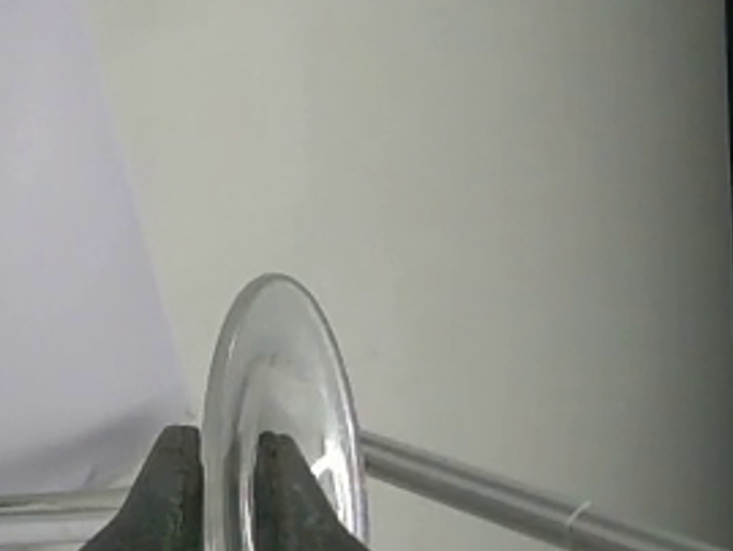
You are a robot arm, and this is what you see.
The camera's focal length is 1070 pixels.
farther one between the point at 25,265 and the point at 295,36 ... The point at 295,36
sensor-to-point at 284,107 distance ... 45.8 inches
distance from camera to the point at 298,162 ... 46.9 inches
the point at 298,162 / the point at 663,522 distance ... 49.7 inches
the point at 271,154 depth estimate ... 45.7 inches
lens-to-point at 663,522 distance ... 82.6 inches
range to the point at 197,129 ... 42.3 inches
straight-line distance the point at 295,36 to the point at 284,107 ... 3.0 inches
